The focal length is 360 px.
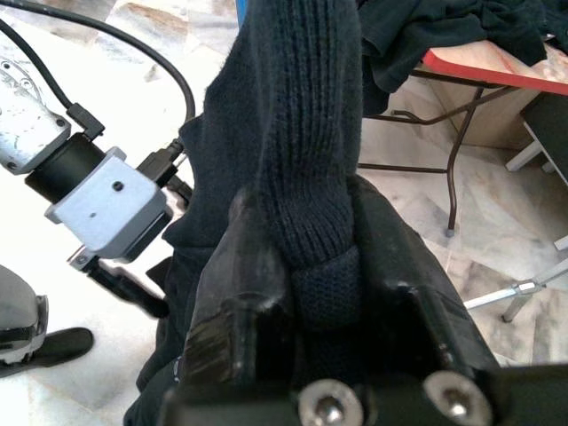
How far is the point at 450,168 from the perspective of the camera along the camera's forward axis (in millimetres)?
1262

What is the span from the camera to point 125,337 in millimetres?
840

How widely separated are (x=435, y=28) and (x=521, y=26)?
0.14 meters

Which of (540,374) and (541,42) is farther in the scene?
(541,42)

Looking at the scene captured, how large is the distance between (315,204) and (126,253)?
7.22 inches

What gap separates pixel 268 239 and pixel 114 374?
0.90 m

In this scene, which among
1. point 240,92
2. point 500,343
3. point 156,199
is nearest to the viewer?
point 240,92

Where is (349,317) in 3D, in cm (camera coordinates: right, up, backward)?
(1.2, -2.0, -6.4)

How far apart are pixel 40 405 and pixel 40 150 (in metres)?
0.76

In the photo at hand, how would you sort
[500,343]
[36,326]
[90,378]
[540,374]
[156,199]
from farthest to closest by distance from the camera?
1. [500,343]
2. [90,378]
3. [36,326]
4. [156,199]
5. [540,374]

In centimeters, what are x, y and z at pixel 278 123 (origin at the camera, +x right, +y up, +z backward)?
(-0.1, 1.4, -6.0)

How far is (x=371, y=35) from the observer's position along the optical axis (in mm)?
551

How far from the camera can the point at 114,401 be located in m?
0.77

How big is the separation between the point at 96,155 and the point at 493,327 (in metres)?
1.26

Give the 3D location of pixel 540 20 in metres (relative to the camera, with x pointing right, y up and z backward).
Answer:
(0.422, 0.305, -0.586)

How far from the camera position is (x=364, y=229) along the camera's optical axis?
67mm

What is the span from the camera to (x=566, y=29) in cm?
61.0

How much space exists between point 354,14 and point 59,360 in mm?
938

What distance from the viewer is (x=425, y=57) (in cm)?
53.9

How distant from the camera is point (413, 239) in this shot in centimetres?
6.8

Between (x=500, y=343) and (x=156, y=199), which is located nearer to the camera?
(x=156, y=199)

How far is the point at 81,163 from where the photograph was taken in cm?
24.8

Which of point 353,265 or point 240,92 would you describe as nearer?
point 353,265
